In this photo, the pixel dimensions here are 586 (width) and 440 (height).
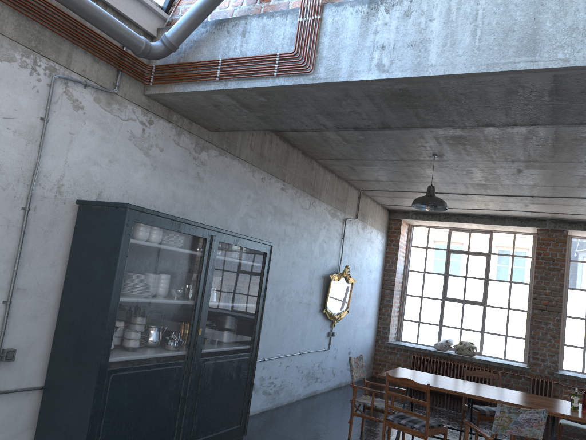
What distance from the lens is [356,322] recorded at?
1058 centimetres

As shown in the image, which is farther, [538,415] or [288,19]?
[538,415]

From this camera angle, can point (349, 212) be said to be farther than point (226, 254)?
Yes

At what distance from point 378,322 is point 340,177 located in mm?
4243

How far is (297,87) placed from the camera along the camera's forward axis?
4112 mm

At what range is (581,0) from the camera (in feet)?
10.5

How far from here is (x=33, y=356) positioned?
156 inches

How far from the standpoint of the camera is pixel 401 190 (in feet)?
32.0

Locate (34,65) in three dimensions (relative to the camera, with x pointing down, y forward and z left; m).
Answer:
(-1.16, 3.80, 1.94)

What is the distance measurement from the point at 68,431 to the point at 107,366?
54 cm

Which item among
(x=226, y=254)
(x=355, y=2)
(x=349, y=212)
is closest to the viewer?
(x=355, y=2)

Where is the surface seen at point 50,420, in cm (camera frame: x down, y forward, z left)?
(154, 389, 186)

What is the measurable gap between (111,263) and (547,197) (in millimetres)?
7544

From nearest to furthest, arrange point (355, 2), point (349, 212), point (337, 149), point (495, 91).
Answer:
point (495, 91)
point (355, 2)
point (337, 149)
point (349, 212)

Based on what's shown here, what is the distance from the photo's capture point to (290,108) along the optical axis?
4.63m

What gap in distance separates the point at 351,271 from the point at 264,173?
12.9ft

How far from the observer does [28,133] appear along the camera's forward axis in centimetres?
380

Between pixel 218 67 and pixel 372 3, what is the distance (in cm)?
140

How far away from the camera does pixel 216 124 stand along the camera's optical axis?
543cm

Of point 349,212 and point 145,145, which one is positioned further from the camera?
point 349,212

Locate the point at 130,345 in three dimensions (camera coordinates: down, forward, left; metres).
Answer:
(1.01, 4.08, 1.31)

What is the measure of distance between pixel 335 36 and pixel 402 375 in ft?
14.3

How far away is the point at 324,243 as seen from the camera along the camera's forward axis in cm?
881
